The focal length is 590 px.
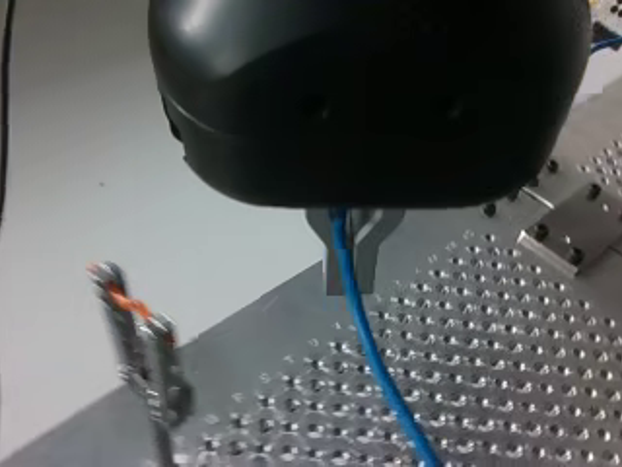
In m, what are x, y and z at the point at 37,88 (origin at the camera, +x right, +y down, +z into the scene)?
(-0.757, -0.401, 1.651)

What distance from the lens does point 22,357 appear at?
1052 mm

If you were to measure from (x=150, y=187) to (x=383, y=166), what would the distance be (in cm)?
138.9

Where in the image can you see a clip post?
(150, 362)

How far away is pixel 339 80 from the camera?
7.5cm

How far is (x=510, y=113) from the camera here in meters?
0.08

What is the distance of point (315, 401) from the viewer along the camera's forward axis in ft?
1.12

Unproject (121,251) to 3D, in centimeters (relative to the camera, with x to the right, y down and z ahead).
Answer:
(-40.5, 4.0, 126.1)

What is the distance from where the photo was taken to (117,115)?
159.8 centimetres

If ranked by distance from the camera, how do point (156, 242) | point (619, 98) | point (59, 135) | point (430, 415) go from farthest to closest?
point (59, 135) > point (156, 242) > point (619, 98) > point (430, 415)

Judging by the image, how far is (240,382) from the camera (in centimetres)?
34.4

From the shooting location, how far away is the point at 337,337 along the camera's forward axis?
373mm

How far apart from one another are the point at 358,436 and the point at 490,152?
10.86 inches

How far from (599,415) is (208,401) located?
9.21 inches

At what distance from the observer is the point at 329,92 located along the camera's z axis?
2.99 inches

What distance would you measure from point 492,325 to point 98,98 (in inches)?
59.05

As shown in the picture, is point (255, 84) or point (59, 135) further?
point (59, 135)
